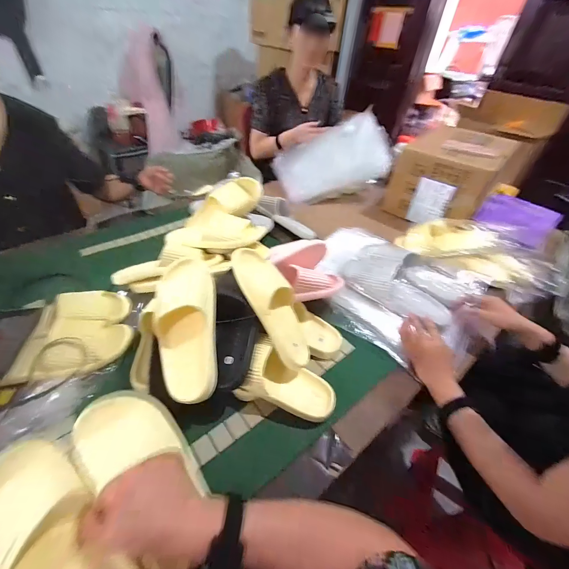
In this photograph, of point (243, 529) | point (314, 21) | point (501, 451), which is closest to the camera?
point (243, 529)

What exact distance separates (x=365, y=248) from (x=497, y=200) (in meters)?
0.687

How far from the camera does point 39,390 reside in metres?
0.494

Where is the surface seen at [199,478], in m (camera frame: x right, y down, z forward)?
(-0.116, 0.265, 0.379)

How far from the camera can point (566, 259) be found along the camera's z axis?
0.927 m

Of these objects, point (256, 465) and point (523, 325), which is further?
point (523, 325)

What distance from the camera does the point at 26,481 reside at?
1.056ft

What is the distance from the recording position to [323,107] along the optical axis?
4.380 ft

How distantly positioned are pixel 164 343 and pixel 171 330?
24 millimetres

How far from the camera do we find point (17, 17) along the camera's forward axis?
1.657m

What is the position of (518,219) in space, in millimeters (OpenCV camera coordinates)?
(868, -241, 1032)

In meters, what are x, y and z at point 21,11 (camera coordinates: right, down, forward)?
(-1.554, -1.616, 1.644)

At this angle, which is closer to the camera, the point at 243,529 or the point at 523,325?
the point at 243,529

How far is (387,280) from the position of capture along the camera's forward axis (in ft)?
2.211

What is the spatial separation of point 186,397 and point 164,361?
7.1cm

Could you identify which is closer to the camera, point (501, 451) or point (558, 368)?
point (501, 451)

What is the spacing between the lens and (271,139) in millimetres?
1279

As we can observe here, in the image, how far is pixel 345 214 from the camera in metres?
1.152

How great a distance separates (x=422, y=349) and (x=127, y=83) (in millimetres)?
2472

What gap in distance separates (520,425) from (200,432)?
2.415 ft

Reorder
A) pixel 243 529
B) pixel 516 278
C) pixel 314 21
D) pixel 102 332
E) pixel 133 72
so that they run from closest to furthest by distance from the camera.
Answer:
1. pixel 243 529
2. pixel 102 332
3. pixel 516 278
4. pixel 314 21
5. pixel 133 72

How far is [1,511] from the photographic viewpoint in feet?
0.987

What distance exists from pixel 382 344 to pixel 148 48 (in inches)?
95.13
